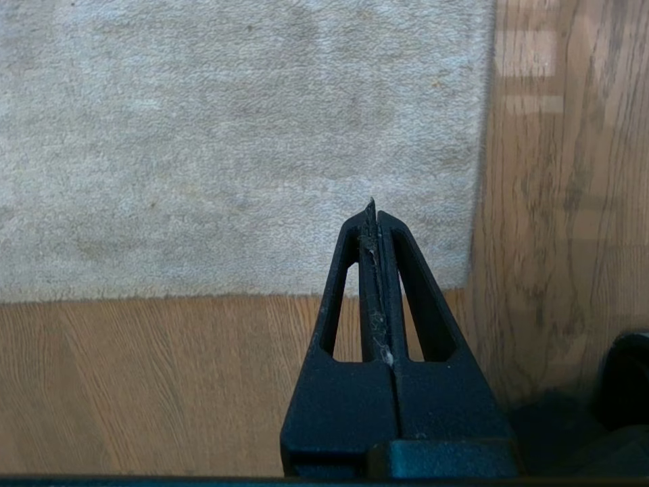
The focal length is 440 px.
Question: does the surface at column 272, row 59 sit further than 70 centimeters away from the lens
[A] Yes
[B] No
Answer: B

Question: Give the depth of the surface at column 487, row 308 relative to the camera.
[A] 28.1 centimeters
[B] 51.1 centimeters
[C] 15.5 centimeters
[D] 92.7 centimeters
Answer: B

Question: what is distance of the surface at column 131, row 56 to the camera
[A] 85.0 centimeters
[B] 42.2 centimeters
[C] 345.7 centimeters
[D] 171.4 centimeters
Answer: B

Question: Using depth, how far is the surface at column 272, row 59 from the surface at column 170, row 107?
[A] 16.6 centimeters
[B] 11.2 centimeters
Answer: B

Question: Depth of the surface at column 170, row 107 from the viewer?
[A] 43.6 centimeters
[B] 22.7 centimeters
[C] 11.8 centimeters
[D] 84.1 centimeters
Answer: A

Question: How far into the scene is the surface at column 300, row 313, counting from the camera?
[A] 52.4 centimeters
[B] 36.9 centimeters
[C] 26.0 centimeters
[D] 18.3 centimeters
Answer: A

Question: How far apart are the surface at column 114, row 142 and the surface at column 300, row 313 in real space, point to point?
[A] 27.3 centimeters
[B] 18.6 centimeters
Answer: A

Question: How far is the surface at column 114, row 142 from me, looking through this camera?
[A] 87.7 centimeters
[B] 45.4 centimeters
[C] 169.6 centimeters
[D] 23.5 centimeters
Answer: B

